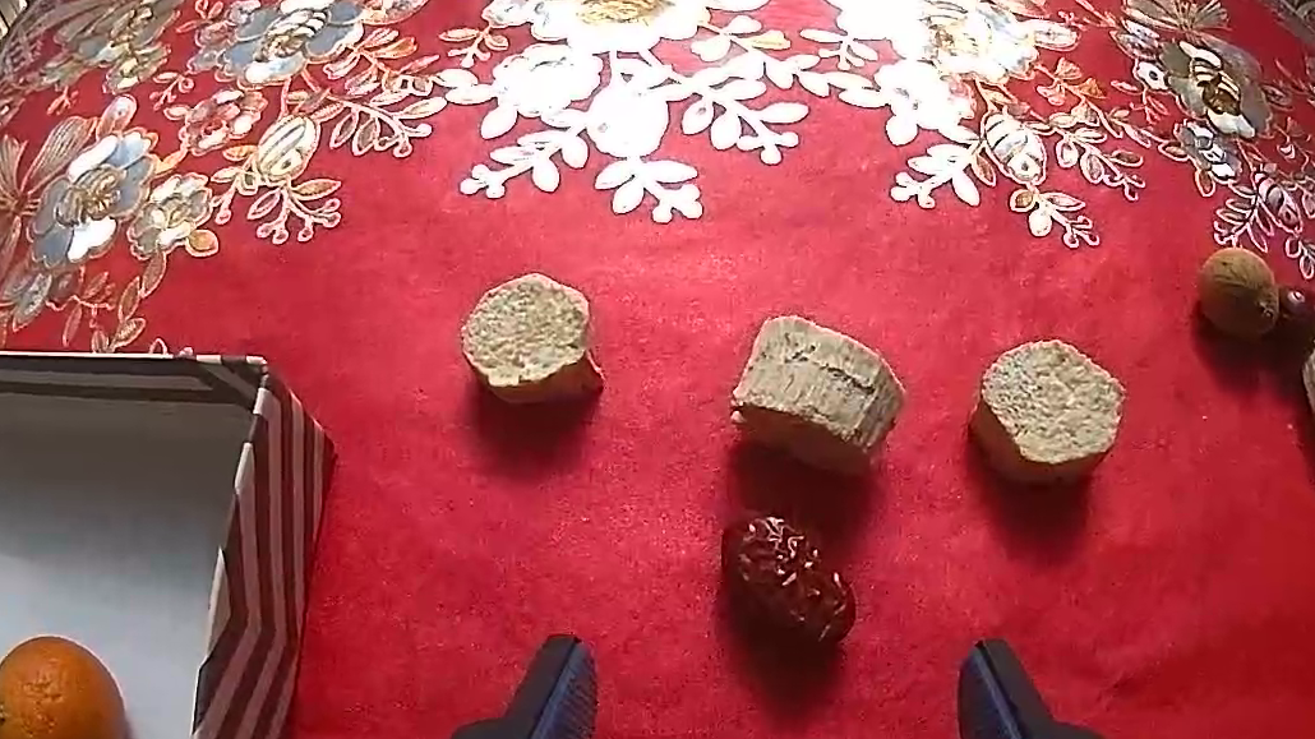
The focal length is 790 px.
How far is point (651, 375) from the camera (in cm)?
16.3
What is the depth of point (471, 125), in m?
0.180
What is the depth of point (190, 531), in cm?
13.2
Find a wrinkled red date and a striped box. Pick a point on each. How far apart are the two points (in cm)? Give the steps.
Wrinkled red date: pixel (788, 577), depth ~ 13.6 cm
Striped box: pixel (262, 530), depth ~ 11.3 cm
Offset across the image ~ 9.0 cm
Depth offset = 13.6 - 11.3 = 2.3 cm
Straight-line distance = sqrt(offset across the image**2 + depth offset**2) = sqrt(9.0**2 + 2.3**2) = 9.3 cm
